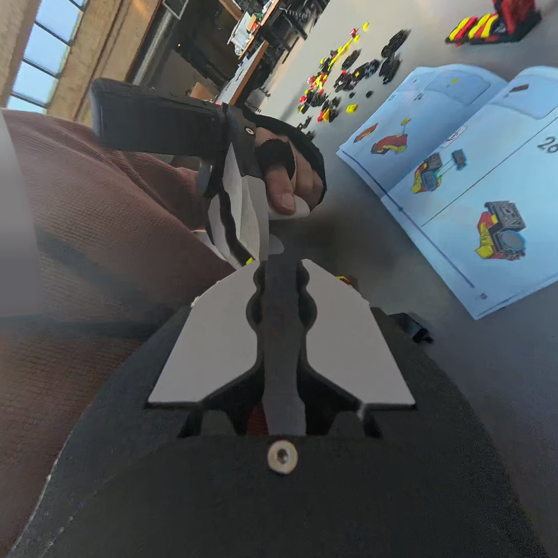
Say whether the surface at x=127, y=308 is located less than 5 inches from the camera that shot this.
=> No.
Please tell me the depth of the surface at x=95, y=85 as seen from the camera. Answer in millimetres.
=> 172 millimetres.
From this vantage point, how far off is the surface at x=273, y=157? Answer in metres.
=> 0.18 metres.
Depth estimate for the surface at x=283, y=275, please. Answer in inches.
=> 12 inches.
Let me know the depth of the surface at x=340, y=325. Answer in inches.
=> 3 inches.
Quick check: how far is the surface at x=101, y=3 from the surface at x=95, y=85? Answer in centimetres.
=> 736 centimetres.
